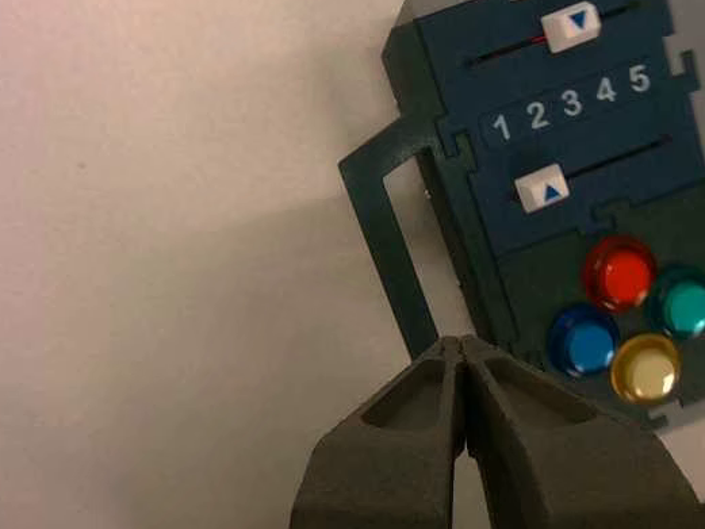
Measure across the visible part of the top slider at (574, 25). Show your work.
Real size ≈ 2.1 cm
Opposite edges: (544, 37), (598, 16)
Size in the image = √((598 - 544)² + (37 - 16)²) = 58 px
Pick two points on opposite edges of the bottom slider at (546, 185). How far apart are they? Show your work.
Real size ≈ 1.8 cm
Opposite edges: (520, 197), (564, 178)
Size in the image = √((564 - 520)² + (197 - 178)²) = 48 px
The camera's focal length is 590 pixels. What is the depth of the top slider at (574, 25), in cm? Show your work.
Depth = focal length · real size / size in the image = 590 · 2.1 / 58 = 21.4 cm
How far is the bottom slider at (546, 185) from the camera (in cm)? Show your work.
Depth = focal length · real size / size in the image = 590 · 1.8 / 48 = 22.1 cm
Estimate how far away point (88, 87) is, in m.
0.293
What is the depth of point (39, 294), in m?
0.311
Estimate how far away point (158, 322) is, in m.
0.321
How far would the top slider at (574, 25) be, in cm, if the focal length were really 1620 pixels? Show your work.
Depth = focal length · real size / size in the image = 1620 · 2.1 / 58 = 58.7 cm
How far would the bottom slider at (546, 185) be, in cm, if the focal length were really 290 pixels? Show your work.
Depth = focal length · real size / size in the image = 290 · 1.8 / 48 = 10.9 cm
